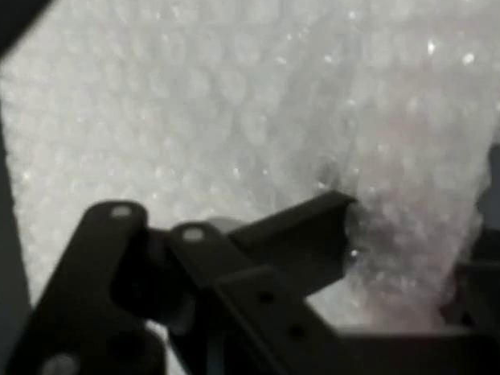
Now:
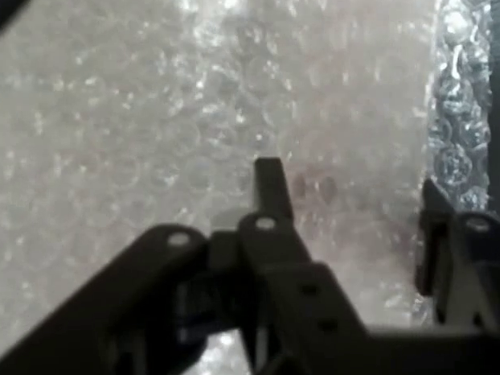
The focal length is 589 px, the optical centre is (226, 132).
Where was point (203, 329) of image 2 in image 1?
on the gripper
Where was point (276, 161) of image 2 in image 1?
moved
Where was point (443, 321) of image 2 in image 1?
on the gripper
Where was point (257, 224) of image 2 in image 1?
on the gripper
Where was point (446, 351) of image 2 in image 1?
on the gripper
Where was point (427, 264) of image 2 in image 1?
on the gripper
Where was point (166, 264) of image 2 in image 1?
on the gripper
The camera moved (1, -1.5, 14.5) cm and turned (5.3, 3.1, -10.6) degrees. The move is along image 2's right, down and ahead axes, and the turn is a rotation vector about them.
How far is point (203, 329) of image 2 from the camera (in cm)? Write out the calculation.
Same point in image 1: it moves with the camera, so can't triangulate
Depth ≈ 12.1 cm
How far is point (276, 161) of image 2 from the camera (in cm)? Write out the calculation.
Same point in image 1: it moved, so can't triangulate
Depth ≈ 16.2 cm
